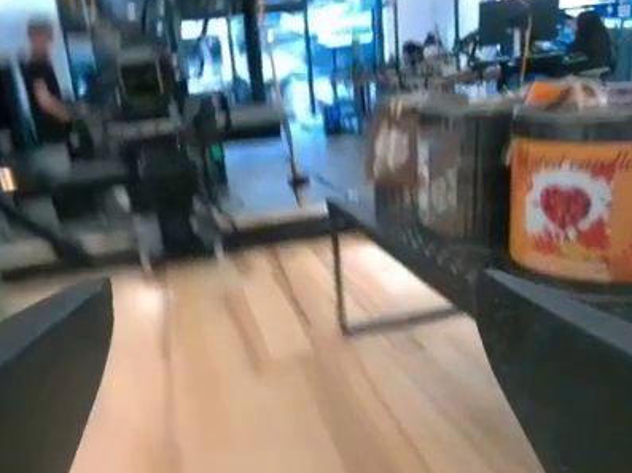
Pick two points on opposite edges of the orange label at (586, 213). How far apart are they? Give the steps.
Actual size: about 6.5 cm
Endpoints: (585, 279), (588, 144)
Size in pixels = sqrt((588 - 585)^2 + (279 - 144)^2) = 135 px
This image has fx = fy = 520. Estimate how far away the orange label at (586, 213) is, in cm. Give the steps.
Distance from the camera = focal length * actual size / size in pixels = 520 * 6.5 / 135 = 25.0 cm
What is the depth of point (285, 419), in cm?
39.8
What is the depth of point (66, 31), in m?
3.731
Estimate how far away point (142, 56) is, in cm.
58.1
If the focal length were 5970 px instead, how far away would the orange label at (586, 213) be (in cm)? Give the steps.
Distance from the camera = focal length * actual size / size in pixels = 5970 * 6.5 / 135 = 287.4 cm
